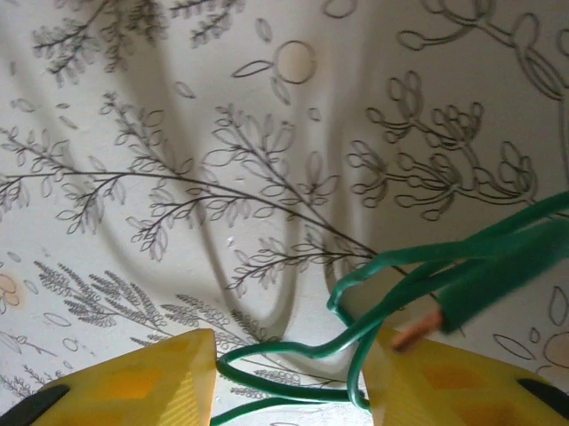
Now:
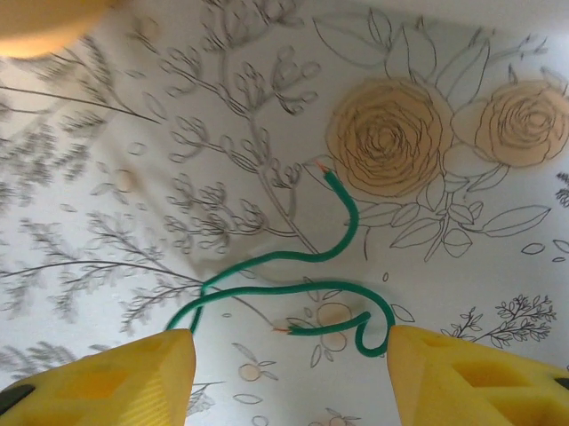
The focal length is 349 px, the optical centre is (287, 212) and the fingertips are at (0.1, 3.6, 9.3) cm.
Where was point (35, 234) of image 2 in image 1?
[124, 122]
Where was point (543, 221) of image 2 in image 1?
out of view
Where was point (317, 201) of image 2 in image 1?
out of view
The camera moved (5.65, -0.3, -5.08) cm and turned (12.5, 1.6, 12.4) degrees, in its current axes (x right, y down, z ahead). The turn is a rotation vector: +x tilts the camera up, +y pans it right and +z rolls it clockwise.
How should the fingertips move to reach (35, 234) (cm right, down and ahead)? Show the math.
Match in image 1: (124, 122)
Lens distortion: small
Corrected for the turn = (124, 122) rotated by (-12.5, -1.6, -12.4) degrees = (108, 236)
Shift in x = 108 − 35 = 73 px
Pixels from centre = 108 − 287 = -179 px
Depth = (focal length × move right − pixels from centre × move ahead) ÷ shift = (349 × 5.65 − (-179) × (-5.08)) ÷ 73 = (1971.85 − 909.32) ÷ 73 = 1062.53 ÷ 73 = 14.6 cm
Right of the camera = (x − centre x) × depth ÷ focal length = (35 − 287) × 14.6 ÷ 349 = -10.5 cm
Down from the camera = (y − centre y) × depth ÷ focal length = (234 − 212) × 14.6 ÷ 349 = 0.9 cm
Offset = (right, down, depth) − fingertips = (-10.5, 0.9, 14.6) − (0.1, 3.6, 9.3) = (-10.6, -2.7, 5.3) cm
Would closing now pinch that exact spot? no
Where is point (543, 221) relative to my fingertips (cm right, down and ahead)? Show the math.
Match in image 1: out of view, so can't triangulate
Estimated depth ≈ 11.0 cm
Right of the camera = (x − centre x) × depth ÷ focal length = (543 − 287) × 11.0 ÷ 349 = 8.1 cm
Down from the camera = (y − centre y) × depth ÷ focal length = (221 − 212) × 11.0 ÷ 349 = 0.3 cm
Offset = (right, down, depth) − fingertips = (8.1, 0.3, 11.0) − (0.1, 3.6, 9.3) = (8.0, -3.3, 1.7) cm
Would closing now pinch that exact spot? no
